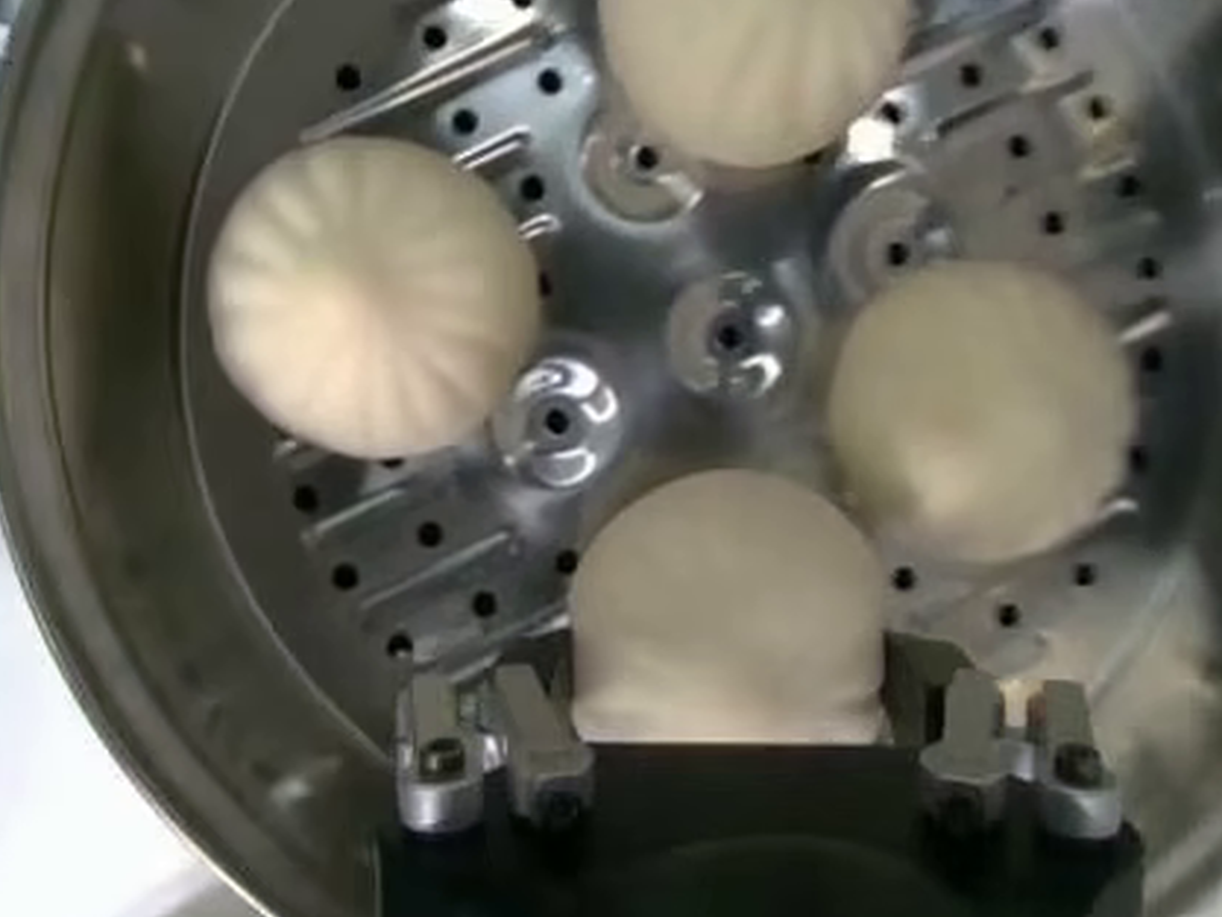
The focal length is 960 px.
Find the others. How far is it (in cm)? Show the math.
Location: (376, 294)
Opposite edges: (224, 223), (518, 370)
Size in pixels = √((518 - 224)² + (370 - 223)²) = 329 px
Actual size ≈ 7.1 cm
Distance = focal length × actual size / size in pixels = 960 × 7.1 / 329 = 20.7 cm
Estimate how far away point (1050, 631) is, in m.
0.26
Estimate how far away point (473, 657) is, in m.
0.26
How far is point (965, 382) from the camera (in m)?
0.22
